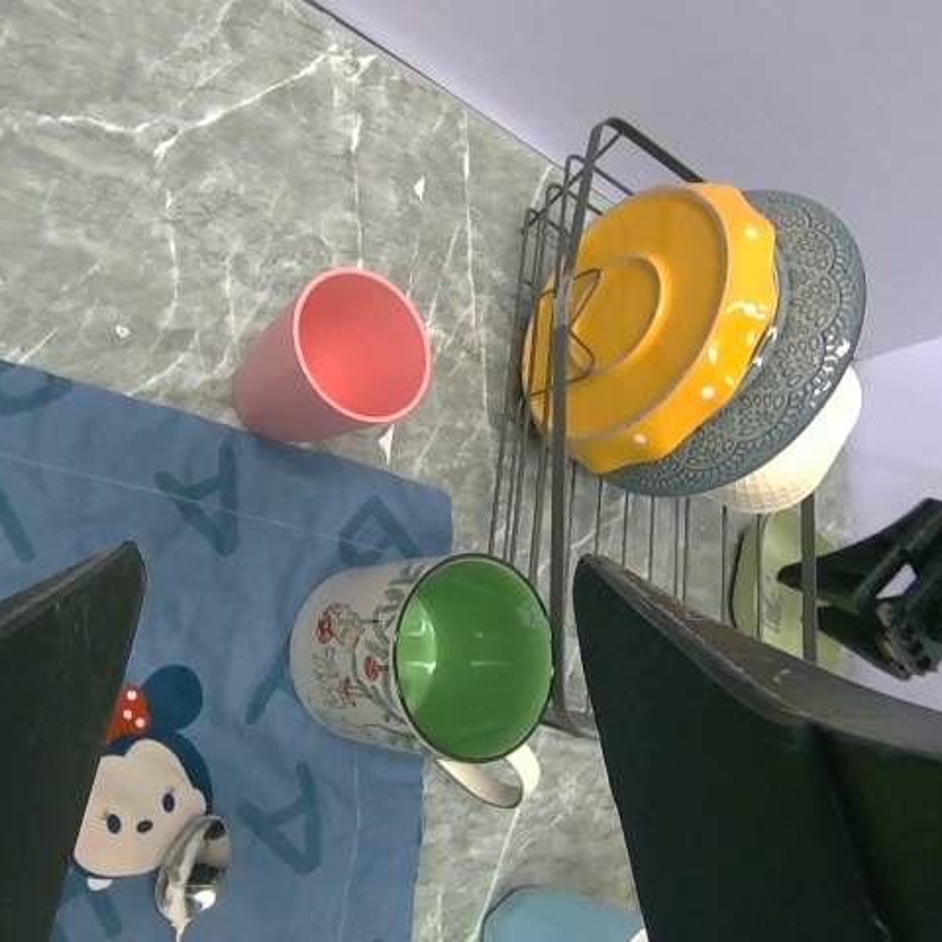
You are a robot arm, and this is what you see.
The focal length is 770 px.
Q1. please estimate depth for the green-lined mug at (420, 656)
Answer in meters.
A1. around 0.464 meters

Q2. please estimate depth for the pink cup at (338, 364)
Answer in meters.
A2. around 0.436 meters

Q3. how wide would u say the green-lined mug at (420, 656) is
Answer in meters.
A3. around 0.139 meters

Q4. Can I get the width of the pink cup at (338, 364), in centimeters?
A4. around 7.4 centimeters

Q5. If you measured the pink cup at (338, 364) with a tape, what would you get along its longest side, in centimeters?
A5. around 10.7 centimeters

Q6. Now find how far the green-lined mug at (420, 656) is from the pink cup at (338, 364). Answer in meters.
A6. around 0.181 meters

